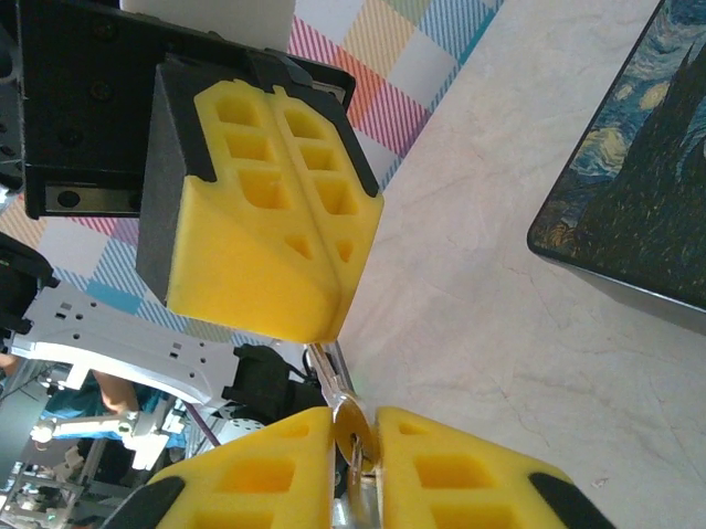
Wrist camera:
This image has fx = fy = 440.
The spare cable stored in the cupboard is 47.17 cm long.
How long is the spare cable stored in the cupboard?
The spare cable is 47.17 cm long.
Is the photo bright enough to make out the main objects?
Yes, the scene is well lit and the main objects are easy to see.
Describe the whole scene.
Yellow and black robot gripper fingers reach in from the bottom edge, with a second yellow and black gripper at the upper left. Small shiny metal pieces, one of them brass-coloured, are between them. A pale marbled surface fills much of the view, with a patterned cloth at the upper left and a dark item with a swirling painted design at the right.
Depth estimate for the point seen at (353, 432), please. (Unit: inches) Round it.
3 inches
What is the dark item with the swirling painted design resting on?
The pale marbled surface
